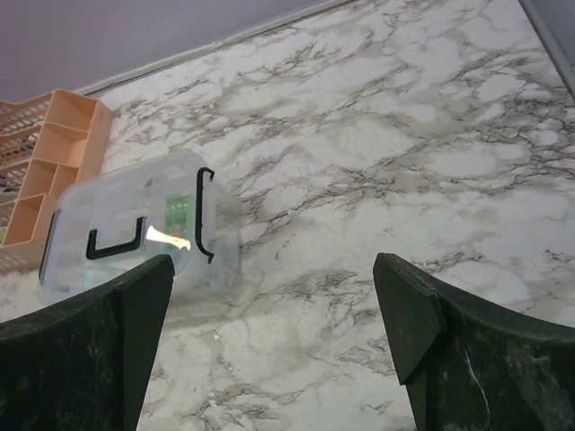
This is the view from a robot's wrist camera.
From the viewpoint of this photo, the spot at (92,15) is 667 millimetres away.
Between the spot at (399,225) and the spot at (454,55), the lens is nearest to the spot at (399,225).
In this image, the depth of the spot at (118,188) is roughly 440 millimetres.
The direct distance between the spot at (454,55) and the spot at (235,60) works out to 384 millimetres.
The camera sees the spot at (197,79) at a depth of 689 millimetres.
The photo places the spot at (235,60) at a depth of 674 millimetres.
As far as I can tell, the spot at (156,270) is 130 millimetres from the camera.
